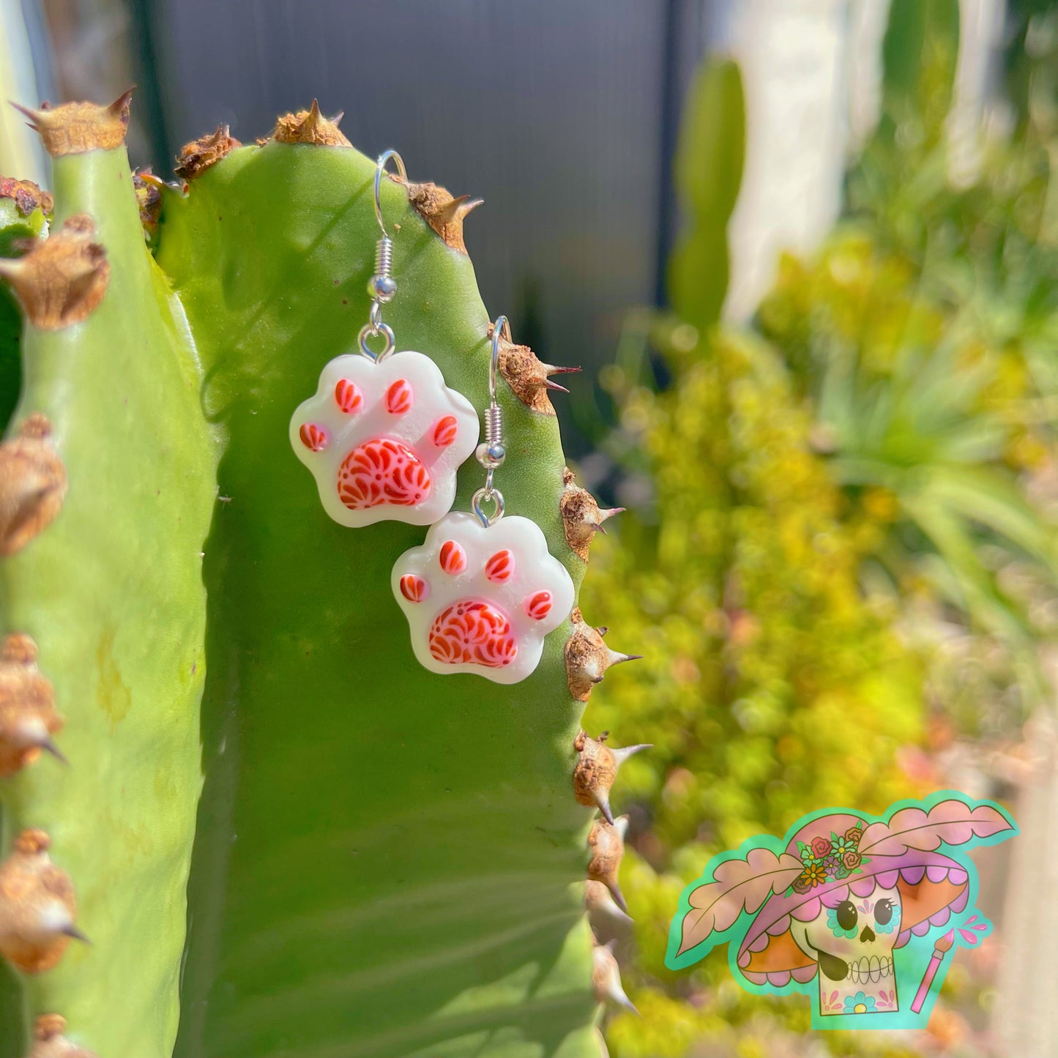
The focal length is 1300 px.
Prompt: Set the gripper width for the paw shaped earring at 385,420: how wide is it?
Response: Something like 2.0 cm.

Prompt: Determine the length of the paw shaped earring at 385,420.
Response: close to 3.9 cm

